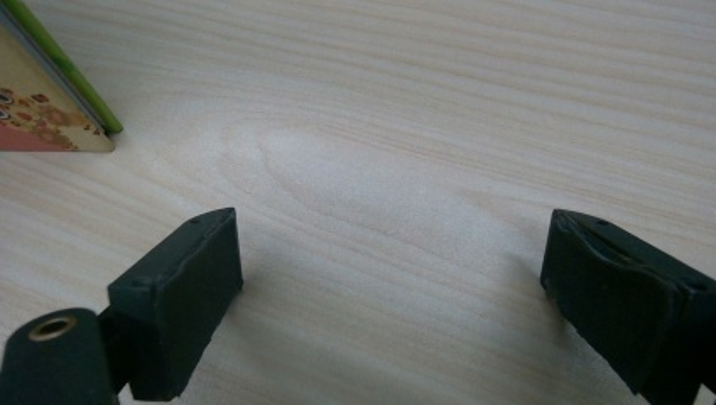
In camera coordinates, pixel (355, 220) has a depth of eleven centimetres.
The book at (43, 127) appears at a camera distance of eleven centimetres.
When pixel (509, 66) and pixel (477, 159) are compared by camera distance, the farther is pixel (509, 66).
